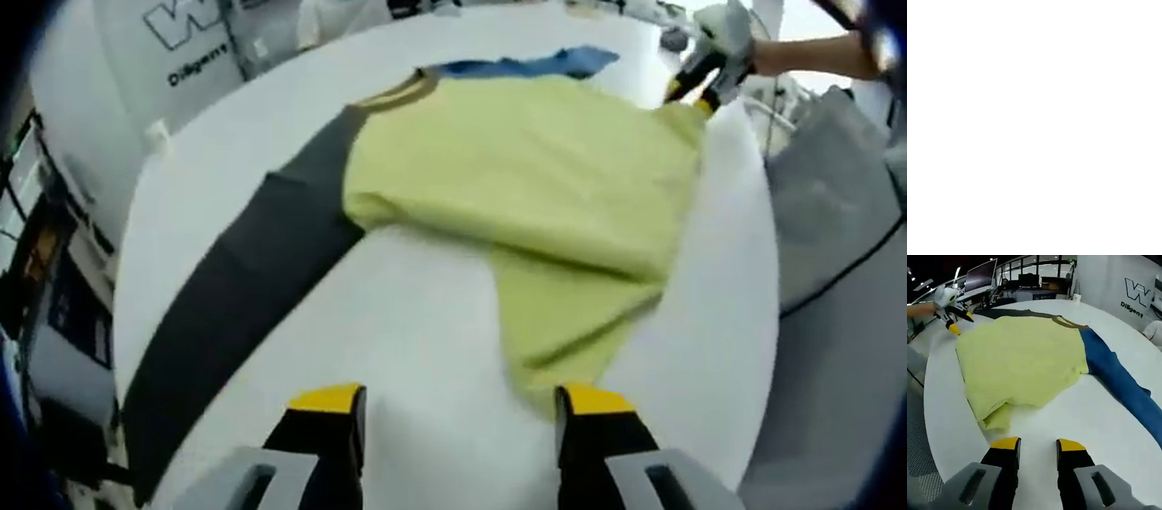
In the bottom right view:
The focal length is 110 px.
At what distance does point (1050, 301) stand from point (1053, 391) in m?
0.724

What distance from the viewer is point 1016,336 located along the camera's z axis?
0.256 metres

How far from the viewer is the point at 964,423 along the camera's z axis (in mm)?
126

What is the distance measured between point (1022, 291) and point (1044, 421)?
2.490 meters

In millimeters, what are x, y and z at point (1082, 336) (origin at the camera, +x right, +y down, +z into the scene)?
(128, -124, 263)

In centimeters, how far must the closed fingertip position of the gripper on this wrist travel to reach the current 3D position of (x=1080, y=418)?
5.3

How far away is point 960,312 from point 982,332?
0.164 m

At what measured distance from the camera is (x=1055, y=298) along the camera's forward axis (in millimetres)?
1863

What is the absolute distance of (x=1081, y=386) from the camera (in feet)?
0.556

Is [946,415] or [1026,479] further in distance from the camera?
[946,415]

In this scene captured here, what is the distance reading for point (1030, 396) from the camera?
15.5 centimetres

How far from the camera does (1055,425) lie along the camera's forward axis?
13.1cm

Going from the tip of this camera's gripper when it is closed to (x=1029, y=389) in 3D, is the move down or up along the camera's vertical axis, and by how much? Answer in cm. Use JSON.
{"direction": "up", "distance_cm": 5.2}

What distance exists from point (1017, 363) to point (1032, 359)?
2.8cm

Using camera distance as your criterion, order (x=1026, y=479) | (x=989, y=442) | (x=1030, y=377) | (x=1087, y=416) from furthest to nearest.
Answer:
(x=1030, y=377), (x=1087, y=416), (x=989, y=442), (x=1026, y=479)

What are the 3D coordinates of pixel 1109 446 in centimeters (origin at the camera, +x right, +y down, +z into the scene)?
(10.1, 8.4, 10.8)

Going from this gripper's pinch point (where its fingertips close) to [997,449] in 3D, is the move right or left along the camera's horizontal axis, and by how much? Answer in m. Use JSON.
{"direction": "left", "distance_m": 0.043}

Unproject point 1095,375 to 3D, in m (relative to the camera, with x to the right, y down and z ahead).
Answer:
(0.114, -0.014, 0.186)

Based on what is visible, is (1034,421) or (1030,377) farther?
(1030,377)

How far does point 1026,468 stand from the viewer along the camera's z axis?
97 millimetres

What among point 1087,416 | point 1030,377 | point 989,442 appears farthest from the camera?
point 1030,377

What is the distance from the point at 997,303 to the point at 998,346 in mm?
2716

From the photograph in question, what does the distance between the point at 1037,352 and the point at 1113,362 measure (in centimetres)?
17.0

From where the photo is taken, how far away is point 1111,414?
0.451 ft

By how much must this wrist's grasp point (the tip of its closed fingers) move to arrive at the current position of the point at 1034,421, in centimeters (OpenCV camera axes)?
(-1.1, -1.3, 1.0)

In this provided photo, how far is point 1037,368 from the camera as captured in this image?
18.8 centimetres

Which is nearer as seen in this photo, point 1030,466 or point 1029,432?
point 1030,466
